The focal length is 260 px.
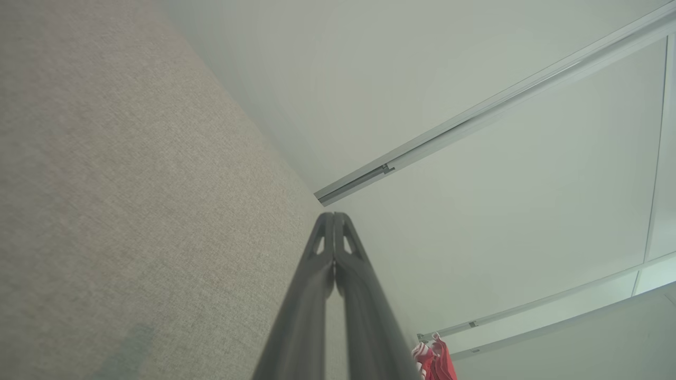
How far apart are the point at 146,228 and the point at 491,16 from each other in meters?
0.74

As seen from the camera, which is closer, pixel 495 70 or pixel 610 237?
pixel 495 70

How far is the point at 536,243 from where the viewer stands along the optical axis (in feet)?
3.15

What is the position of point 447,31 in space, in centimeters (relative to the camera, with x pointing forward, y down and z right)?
(56.7, -38.2, 24.1)

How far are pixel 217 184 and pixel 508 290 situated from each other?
1277mm

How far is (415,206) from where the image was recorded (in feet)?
2.78

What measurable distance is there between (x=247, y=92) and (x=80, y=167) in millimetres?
528

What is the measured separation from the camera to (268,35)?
54.6 cm

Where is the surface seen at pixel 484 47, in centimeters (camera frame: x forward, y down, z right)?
(59.0, -36.2, 33.9)

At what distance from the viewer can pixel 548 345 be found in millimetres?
1065

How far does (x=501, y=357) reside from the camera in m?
1.11

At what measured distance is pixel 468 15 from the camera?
0.55 meters

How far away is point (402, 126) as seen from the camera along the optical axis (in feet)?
2.28

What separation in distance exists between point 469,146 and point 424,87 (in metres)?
0.23

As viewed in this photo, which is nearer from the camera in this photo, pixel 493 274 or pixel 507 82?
pixel 507 82

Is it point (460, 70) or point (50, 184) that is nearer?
point (50, 184)

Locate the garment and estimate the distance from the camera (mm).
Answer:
(436, 361), 514 mm

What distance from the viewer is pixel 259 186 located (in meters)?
0.30
